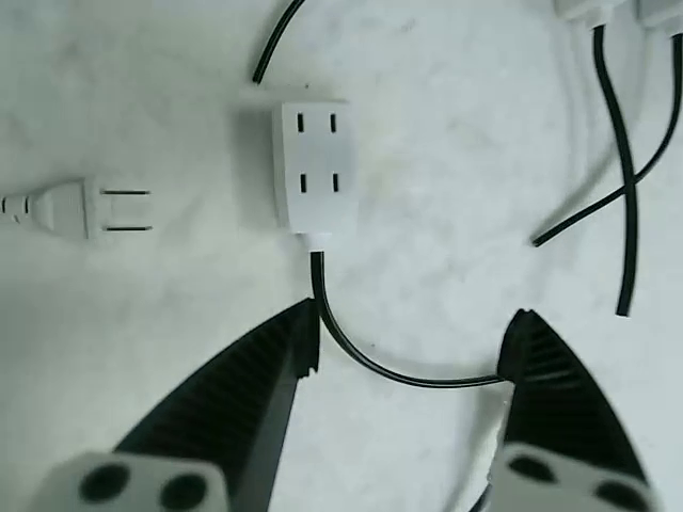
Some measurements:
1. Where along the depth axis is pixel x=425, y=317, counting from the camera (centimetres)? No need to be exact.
21cm.
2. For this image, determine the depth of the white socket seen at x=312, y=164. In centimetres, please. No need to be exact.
18cm.
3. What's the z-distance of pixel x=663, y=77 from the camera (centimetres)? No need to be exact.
24cm.
